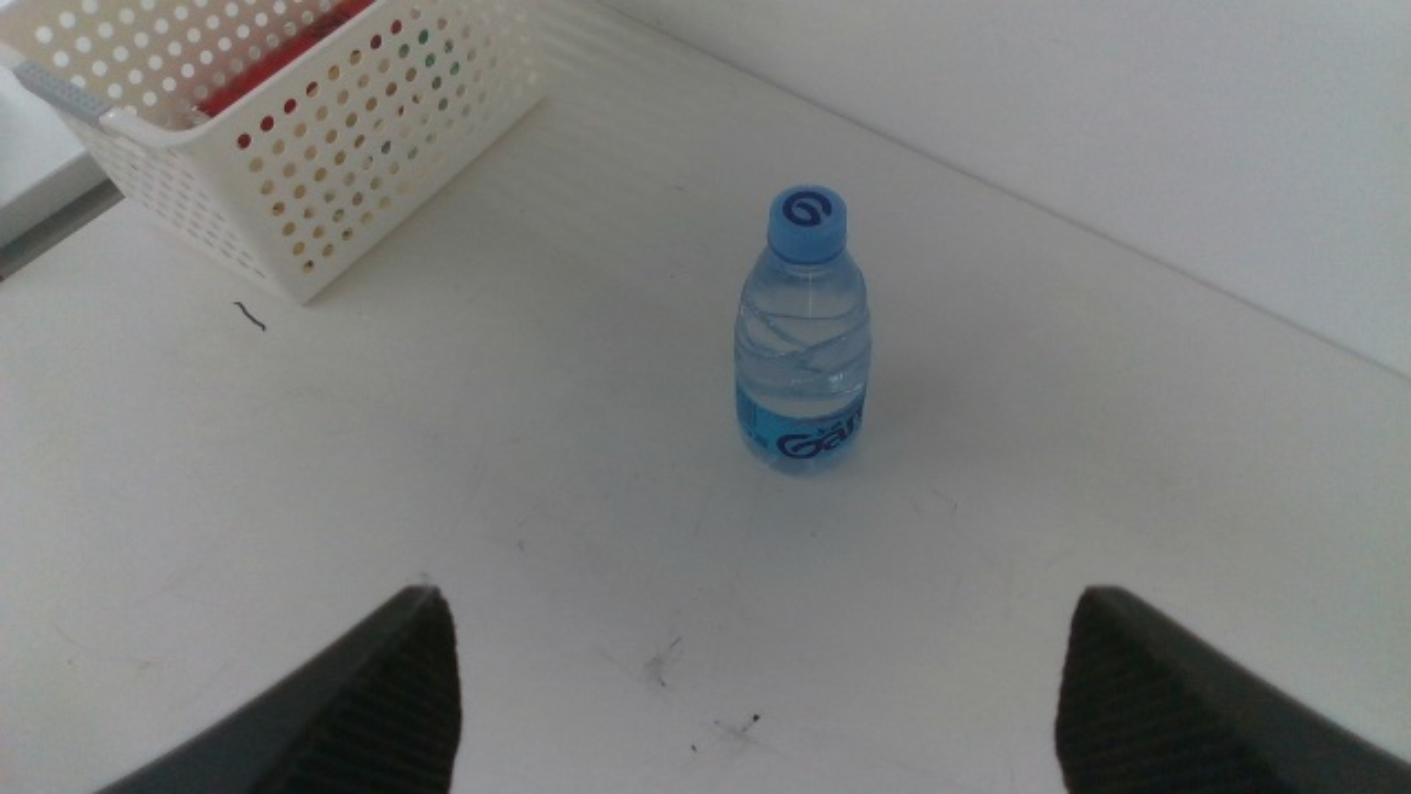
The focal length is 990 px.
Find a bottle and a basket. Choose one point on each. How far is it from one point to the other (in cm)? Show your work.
Bottle: at (801, 323), depth ≈ 42.6 cm
Basket: at (287, 179), depth ≈ 53.9 cm
Difference across the image ≈ 27.8 cm
Depth difference = 53.9 - 42.6 = 11.3 cm
Total distance = √(difference across the image² + depth difference²) = √(27.8² + 11.3²) = 30.0 cm
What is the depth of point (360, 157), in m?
0.577
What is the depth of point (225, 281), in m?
0.611
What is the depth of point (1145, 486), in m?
0.506
